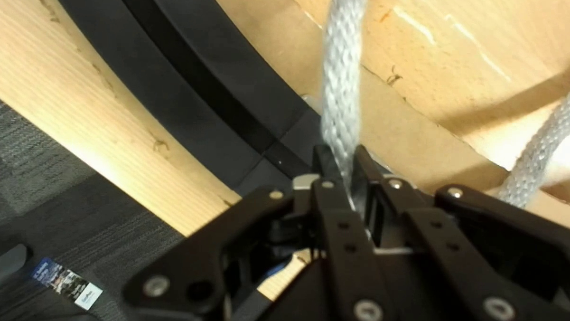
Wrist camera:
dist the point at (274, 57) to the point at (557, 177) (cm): 25.6
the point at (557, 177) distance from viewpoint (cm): 28.5
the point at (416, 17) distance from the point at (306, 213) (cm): 21.5
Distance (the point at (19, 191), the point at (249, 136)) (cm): 108.0
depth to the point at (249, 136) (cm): 19.2
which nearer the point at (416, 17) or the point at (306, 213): point at (306, 213)
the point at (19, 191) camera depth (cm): 98.3
